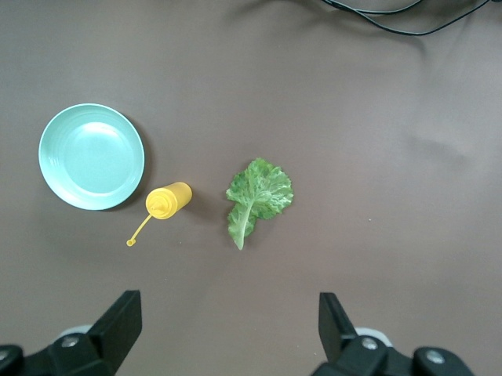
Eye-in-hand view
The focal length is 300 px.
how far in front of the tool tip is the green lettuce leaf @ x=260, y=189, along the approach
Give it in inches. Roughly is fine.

Around 16 in

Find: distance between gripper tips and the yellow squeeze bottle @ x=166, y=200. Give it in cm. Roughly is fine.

Around 31 cm

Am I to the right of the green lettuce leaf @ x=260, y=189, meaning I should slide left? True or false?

False

